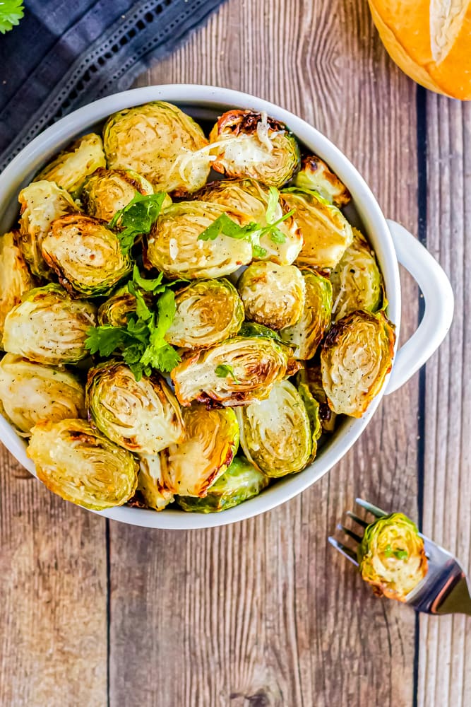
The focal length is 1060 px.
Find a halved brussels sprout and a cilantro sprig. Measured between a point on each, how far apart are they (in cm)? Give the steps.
Halved brussels sprout: at (231, 372), depth ≈ 42.6 cm
Cilantro sprig: at (141, 330), depth ≈ 41.6 cm
Gap in the image plane ≈ 3.9 cm
Depth gap = 42.6 - 41.6 = 1.0 cm
Straight-line distance = √(gap in the image plane² + depth gap²) = √(3.9² + 1.0²) = 4.0 cm
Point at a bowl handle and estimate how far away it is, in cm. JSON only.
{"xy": [432, 302], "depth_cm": 47.6}
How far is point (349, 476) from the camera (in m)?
0.55
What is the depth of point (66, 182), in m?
0.45
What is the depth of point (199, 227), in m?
0.43
